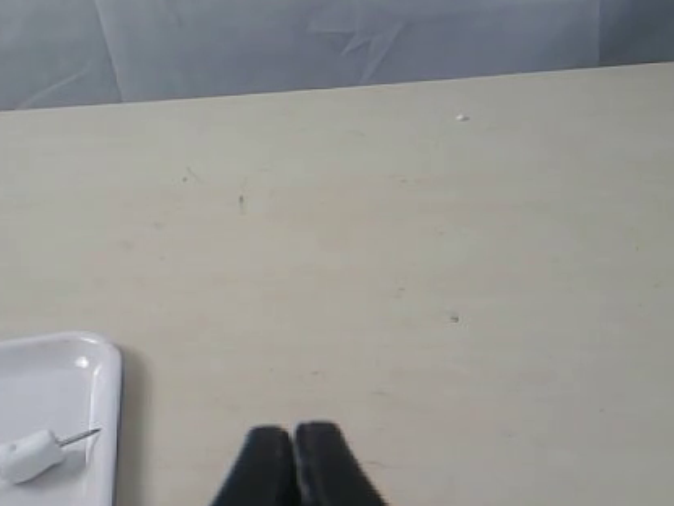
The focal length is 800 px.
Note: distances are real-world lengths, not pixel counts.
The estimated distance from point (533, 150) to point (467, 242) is 13.1 cm.
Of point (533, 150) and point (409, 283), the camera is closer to point (409, 283).
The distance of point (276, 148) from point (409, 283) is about 20.5 cm.
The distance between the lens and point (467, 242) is 48.5 cm.
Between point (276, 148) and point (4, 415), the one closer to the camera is point (4, 415).
